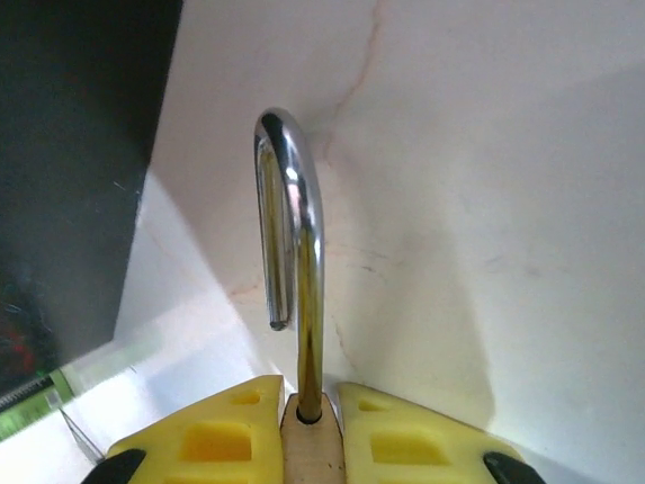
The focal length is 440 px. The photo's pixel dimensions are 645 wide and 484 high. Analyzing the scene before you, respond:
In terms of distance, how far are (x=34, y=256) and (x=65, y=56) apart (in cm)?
6.6

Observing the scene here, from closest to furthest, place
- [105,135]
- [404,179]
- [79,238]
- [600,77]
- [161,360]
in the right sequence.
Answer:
[600,77] → [404,179] → [105,135] → [79,238] → [161,360]

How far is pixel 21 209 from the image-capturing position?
99 mm

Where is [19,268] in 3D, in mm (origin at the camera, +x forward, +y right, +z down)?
(118, -83, 7)

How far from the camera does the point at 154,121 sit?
0.10 meters

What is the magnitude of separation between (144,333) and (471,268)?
156 millimetres

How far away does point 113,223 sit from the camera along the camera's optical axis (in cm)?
12.9

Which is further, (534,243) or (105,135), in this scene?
(105,135)

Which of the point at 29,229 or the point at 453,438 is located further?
the point at 29,229

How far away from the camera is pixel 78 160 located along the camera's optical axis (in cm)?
9.8

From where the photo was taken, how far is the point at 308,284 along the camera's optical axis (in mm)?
63

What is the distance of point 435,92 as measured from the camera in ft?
0.17

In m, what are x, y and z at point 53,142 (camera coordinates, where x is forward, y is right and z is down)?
(0.089, -0.055, -0.021)

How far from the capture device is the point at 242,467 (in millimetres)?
60

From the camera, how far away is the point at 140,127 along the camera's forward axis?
0.10 meters

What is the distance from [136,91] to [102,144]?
0.053 feet

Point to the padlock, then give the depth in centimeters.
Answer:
(310,346), 6.9 centimeters

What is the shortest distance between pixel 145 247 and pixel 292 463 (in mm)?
95
